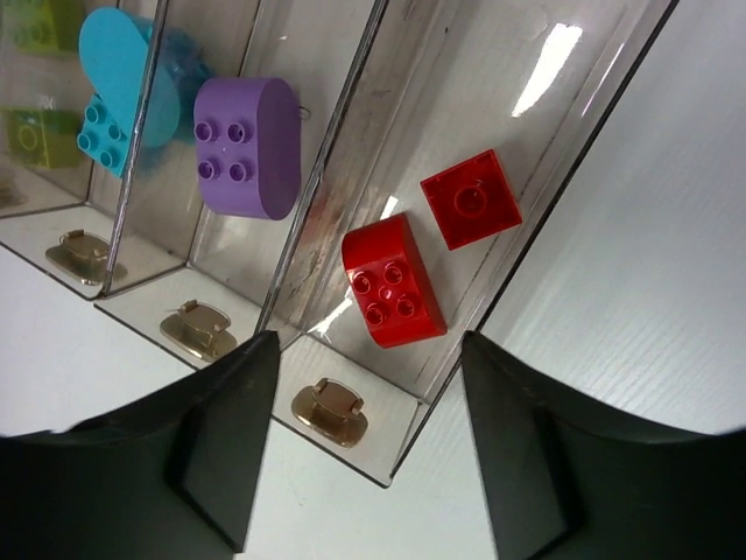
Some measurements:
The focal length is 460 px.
If the image centre were the origin and the x-axis pointed right, would the purple lego @ (247, 117)'s x value be negative or positive?
negative

Is it wrong to say that the purple lego @ (247, 117) sits left of the red plastic brick @ (387, 274) from the camera's point of view?
no

